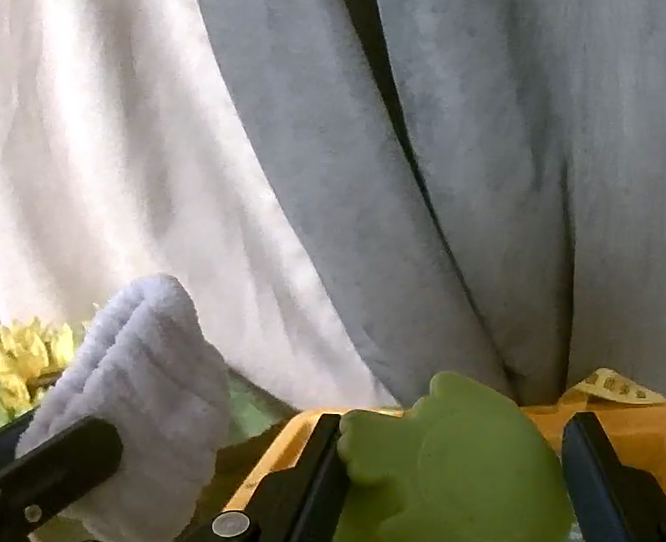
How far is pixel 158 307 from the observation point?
0.159 metres

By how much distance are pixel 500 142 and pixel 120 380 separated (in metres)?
0.237

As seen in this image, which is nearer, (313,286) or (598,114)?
(598,114)

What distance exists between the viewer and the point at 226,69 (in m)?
0.366

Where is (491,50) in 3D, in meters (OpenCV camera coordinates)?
(0.084, -0.126, 0.264)

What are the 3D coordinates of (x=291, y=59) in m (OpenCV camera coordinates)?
(-0.030, -0.127, 0.296)

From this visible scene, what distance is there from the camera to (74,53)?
0.378 metres

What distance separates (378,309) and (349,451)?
24.7 cm

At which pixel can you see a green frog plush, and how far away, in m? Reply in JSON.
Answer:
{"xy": [456, 500], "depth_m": 0.094}

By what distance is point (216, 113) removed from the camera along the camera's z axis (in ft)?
1.389

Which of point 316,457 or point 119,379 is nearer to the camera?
point 316,457

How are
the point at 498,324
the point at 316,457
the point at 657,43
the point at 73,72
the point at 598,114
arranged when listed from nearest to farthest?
the point at 316,457 < the point at 657,43 < the point at 598,114 < the point at 498,324 < the point at 73,72

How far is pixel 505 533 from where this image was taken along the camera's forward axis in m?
0.090

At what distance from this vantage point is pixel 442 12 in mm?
258

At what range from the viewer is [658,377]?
281mm

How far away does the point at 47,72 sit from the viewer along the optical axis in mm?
403

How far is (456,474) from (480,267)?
23.2 centimetres

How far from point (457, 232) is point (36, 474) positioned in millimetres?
264
